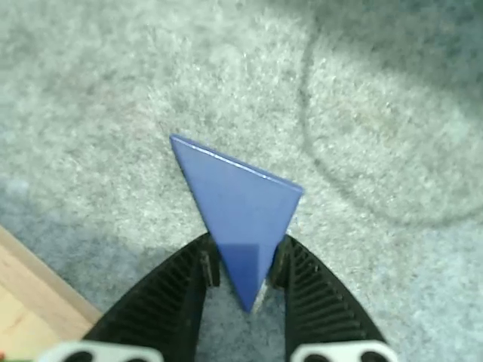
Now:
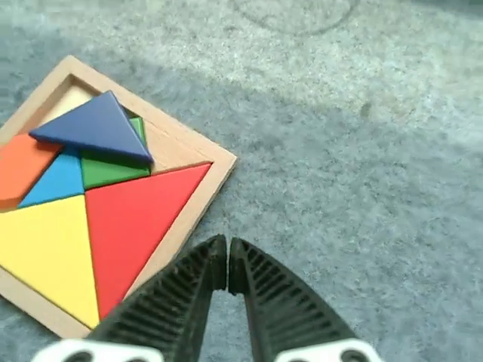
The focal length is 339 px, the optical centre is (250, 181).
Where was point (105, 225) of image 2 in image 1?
out of view
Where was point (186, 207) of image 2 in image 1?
out of view
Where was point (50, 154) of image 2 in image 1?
out of view
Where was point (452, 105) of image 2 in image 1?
out of view
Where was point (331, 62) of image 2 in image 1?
[445, 291]
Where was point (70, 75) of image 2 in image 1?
out of view
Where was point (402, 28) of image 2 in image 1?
out of view
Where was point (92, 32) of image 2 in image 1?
[32, 152]
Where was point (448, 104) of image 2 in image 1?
out of view
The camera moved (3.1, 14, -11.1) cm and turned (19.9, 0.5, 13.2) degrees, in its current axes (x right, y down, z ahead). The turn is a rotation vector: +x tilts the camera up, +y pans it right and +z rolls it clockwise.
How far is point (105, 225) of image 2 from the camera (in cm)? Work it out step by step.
Same point in image 1: out of view, so can't triangulate
Depth by eye ≈ 17.5 cm
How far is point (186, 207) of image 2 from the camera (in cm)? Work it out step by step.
Same point in image 1: out of view, so can't triangulate
Depth by eye ≈ 18.0 cm
